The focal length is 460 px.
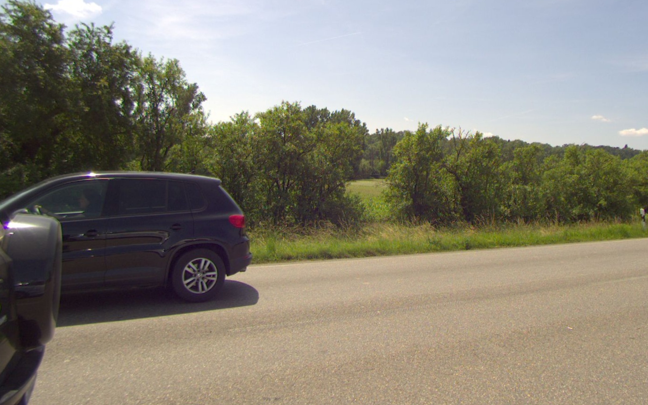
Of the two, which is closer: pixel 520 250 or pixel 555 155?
pixel 520 250

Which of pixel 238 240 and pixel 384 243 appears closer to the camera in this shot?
pixel 238 240

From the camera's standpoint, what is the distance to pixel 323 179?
18370 millimetres

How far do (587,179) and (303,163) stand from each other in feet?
64.3

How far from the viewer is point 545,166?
29335 mm

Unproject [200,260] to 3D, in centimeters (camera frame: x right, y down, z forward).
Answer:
(-160, 72, 613)

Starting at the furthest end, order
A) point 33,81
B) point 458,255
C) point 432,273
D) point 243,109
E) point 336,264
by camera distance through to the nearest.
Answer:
point 243,109
point 33,81
point 458,255
point 336,264
point 432,273

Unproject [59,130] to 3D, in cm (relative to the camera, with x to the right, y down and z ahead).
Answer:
(-987, -262, 1773)

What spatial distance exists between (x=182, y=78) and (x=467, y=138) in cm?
1308

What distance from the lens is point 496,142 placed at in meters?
24.2

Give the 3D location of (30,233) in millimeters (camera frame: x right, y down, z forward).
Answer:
(-1565, 158, 2560)

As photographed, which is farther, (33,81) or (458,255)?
(33,81)

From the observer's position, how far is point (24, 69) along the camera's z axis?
14036 millimetres

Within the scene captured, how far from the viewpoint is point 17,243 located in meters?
2.48

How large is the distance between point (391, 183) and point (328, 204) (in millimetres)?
4831

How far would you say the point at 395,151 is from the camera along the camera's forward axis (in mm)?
24321

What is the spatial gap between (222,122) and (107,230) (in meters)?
13.4

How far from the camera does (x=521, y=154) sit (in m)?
25.5

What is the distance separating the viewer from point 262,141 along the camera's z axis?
17487mm

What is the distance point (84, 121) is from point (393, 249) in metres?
10.5

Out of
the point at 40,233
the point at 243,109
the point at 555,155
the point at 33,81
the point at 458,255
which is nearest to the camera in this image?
the point at 40,233

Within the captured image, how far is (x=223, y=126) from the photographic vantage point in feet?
58.7

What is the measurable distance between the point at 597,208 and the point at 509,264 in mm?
22260
